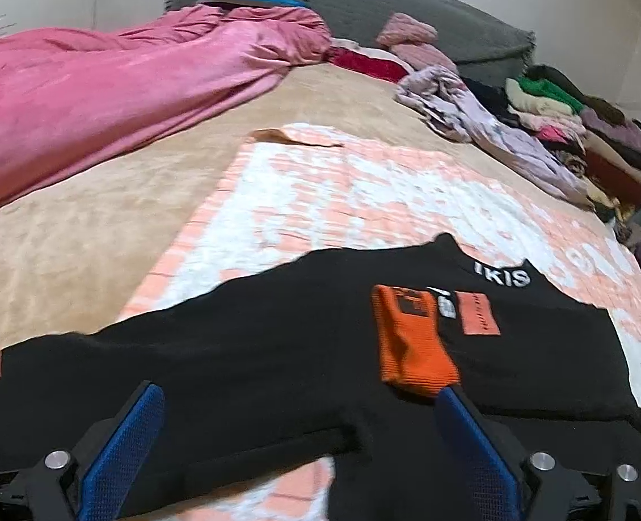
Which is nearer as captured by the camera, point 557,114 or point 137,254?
point 137,254

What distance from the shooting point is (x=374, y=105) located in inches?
36.00

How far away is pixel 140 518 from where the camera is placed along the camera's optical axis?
122 millimetres

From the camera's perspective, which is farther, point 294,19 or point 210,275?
point 294,19

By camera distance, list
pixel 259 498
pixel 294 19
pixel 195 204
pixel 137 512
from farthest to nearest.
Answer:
pixel 294 19
pixel 195 204
pixel 259 498
pixel 137 512

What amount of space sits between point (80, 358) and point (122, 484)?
0.472 feet

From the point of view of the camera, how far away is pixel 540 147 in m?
1.183

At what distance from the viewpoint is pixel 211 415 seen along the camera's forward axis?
16.8cm

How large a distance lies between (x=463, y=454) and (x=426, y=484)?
0.111 meters

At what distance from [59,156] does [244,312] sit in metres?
0.342

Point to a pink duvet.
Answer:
[20, 112]

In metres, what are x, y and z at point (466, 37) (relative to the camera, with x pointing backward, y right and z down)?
(-1.581, 0.849, -1.294)

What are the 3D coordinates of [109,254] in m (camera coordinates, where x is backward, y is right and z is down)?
(-0.264, -0.182, -0.009)

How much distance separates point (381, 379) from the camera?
20.9 cm

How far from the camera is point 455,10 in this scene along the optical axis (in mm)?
1521

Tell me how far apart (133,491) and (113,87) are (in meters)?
0.506

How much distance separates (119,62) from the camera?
0.434 m

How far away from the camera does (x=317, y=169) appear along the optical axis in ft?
1.543
